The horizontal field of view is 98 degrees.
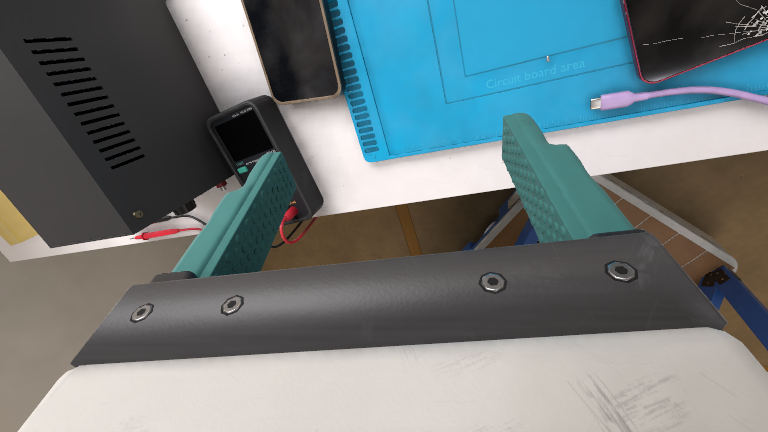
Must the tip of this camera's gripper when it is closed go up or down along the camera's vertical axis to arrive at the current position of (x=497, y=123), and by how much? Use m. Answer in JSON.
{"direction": "up", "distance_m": 0.051}

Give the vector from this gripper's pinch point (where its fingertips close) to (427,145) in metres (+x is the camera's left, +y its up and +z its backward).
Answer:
(-0.038, 0.038, -0.164)

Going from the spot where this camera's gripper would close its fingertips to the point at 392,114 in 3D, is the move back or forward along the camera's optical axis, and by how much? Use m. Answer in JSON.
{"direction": "forward", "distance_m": 0.159}

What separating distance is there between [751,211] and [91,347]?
54.01 inches

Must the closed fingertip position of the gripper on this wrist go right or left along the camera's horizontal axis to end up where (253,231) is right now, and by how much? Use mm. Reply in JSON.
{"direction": "left", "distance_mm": 49}

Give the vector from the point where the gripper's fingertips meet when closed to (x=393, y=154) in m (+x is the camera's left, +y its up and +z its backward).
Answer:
(-0.006, 0.033, -0.178)

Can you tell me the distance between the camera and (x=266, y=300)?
66mm

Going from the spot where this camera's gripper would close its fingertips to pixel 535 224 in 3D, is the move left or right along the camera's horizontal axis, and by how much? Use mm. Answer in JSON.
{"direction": "right", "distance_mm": 45}

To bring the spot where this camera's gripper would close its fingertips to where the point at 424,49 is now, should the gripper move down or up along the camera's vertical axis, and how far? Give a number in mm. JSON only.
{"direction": "up", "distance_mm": 109}

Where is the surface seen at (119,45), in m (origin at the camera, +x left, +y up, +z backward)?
(0.217, 0.140, -0.275)

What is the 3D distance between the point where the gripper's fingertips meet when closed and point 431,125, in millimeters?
168

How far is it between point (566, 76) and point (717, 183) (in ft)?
3.321

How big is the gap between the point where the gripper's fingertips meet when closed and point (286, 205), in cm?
5.2

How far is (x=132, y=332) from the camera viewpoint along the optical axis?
0.066 m

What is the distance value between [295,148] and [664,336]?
0.344 metres

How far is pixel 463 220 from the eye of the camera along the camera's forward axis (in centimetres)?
119.3

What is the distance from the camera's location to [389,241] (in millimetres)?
1335

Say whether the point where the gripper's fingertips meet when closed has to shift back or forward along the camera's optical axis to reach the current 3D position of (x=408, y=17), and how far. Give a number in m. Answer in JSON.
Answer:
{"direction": "forward", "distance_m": 0.117}

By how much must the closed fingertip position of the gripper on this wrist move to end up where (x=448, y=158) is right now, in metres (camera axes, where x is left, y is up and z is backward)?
(-0.058, 0.027, -0.167)

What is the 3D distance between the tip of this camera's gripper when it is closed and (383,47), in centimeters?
17.5
